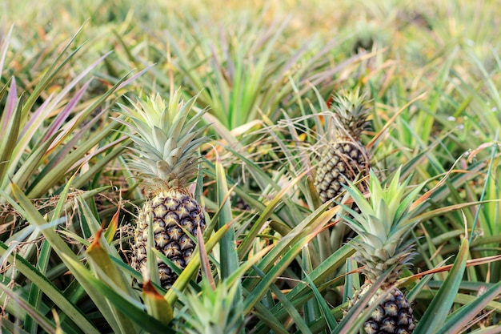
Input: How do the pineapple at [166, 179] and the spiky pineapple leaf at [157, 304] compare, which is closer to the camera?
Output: The spiky pineapple leaf
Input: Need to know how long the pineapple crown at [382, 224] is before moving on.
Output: 16.2 cm
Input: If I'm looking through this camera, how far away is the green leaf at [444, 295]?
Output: 112.2 cm
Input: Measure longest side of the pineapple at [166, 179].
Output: 31.1 cm
